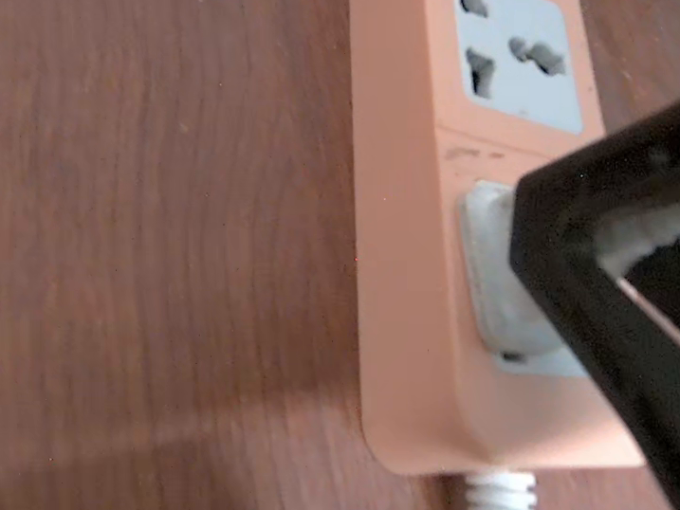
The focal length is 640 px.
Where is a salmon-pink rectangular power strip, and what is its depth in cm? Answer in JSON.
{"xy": [476, 100], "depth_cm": 12.2}
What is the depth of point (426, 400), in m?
0.105
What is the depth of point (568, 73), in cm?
13.7
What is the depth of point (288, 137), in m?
0.135
